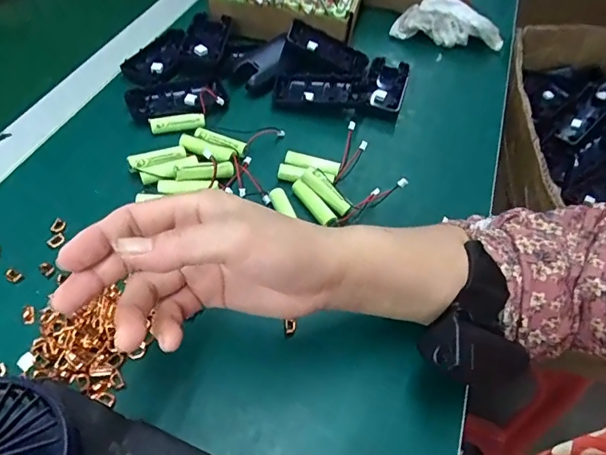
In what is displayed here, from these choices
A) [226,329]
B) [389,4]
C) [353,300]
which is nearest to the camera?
[353,300]

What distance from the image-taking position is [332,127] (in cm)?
47.1

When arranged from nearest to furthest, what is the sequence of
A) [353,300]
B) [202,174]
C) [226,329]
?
[353,300] < [226,329] < [202,174]

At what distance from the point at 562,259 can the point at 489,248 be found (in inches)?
1.95

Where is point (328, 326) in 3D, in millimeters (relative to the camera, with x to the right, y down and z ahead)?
(18, 71, 329)

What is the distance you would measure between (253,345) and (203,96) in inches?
10.12

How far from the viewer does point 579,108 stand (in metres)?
0.611

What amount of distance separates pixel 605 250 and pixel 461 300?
0.337 ft

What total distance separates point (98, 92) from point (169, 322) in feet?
1.033

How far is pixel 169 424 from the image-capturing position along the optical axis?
0.936 ft

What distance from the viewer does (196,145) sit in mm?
418

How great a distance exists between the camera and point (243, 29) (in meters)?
0.543

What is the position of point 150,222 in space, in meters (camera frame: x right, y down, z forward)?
(-0.083, -0.003, 0.252)

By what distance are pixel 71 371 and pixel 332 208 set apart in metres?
0.227

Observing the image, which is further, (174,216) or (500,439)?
(500,439)

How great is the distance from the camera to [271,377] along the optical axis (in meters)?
0.312

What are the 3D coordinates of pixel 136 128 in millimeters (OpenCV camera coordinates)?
(-160, -95, 442)

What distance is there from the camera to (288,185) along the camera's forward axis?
1.347ft

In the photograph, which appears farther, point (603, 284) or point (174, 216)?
point (603, 284)

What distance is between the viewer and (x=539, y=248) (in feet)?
0.988

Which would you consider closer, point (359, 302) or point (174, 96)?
point (359, 302)

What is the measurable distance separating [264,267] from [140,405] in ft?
0.439

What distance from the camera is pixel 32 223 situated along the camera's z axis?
1.207ft
